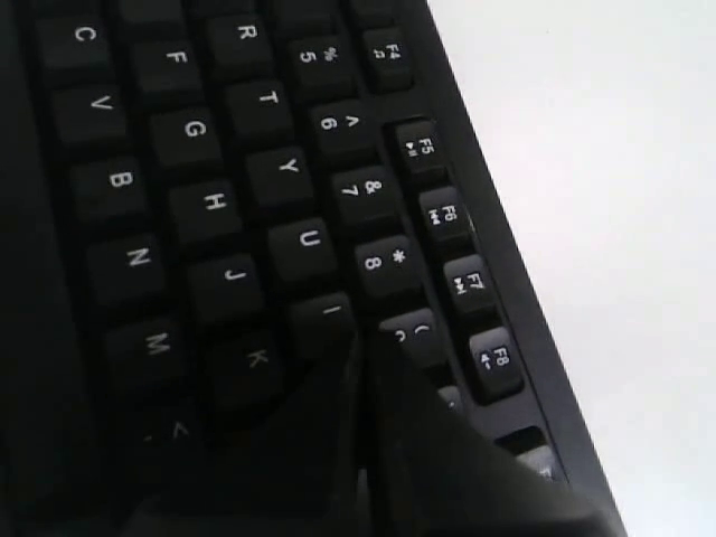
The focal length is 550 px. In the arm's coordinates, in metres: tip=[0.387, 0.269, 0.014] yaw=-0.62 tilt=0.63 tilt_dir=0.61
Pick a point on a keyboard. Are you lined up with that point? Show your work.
Keyboard: pixel (247, 185)
Going straight down, the gripper lands at: (357, 400)
Offset right in the picture ≈ -0.027 m
Offset up in the picture ≈ 0.050 m
Picture right, in the arm's axes = (cos(yaw), sin(yaw)) = (cos(-0.62), sin(-0.62)) = (0.814, -0.581)
Picture up, in the arm's axes = (-sin(yaw), cos(yaw)) = (0.581, 0.814)
Move = offset right × picture right + offset up × picture up = -0.027 × (0.814, -0.581) + 0.050 × (0.581, 0.814) = (0.007, 0.056) m
Goal = tip + move = (0.387, 0.269) + (0.007, 0.056) = (0.394, 0.325) m
Length of the move = √(0.007² + 0.056²) = 0.056 m
Lined up (within 0.02 m)? 0.056 ≥ 0.02, so no
